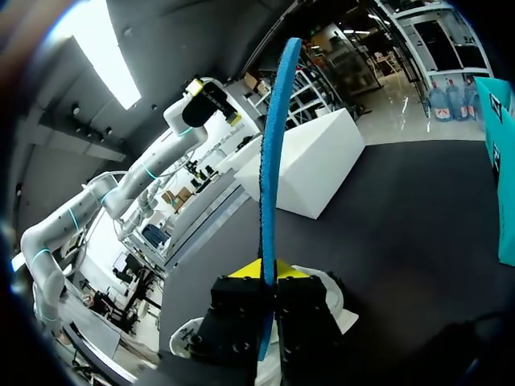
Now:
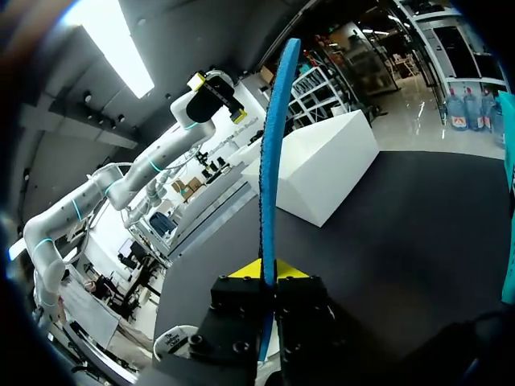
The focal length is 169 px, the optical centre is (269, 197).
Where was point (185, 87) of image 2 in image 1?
[173, 96]
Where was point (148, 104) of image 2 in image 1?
[134, 116]
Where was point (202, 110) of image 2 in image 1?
[197, 115]
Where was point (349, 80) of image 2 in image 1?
[332, 81]
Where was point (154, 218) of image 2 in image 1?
[147, 230]
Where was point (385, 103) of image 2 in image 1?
[368, 101]
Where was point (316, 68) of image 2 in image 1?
[299, 72]
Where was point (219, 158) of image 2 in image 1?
[207, 167]
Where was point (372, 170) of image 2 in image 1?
[359, 164]
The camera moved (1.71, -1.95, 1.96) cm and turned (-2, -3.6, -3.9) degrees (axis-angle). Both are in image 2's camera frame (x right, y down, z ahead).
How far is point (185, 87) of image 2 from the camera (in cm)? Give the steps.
In image 1: (173, 96)
Lens distortion: too large to triangulate
Depth by eye ≈ 347.3 cm
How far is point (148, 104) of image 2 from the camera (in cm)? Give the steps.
In image 1: (134, 116)
Lens distortion: too large to triangulate
Depth by eye ≈ 293.5 cm
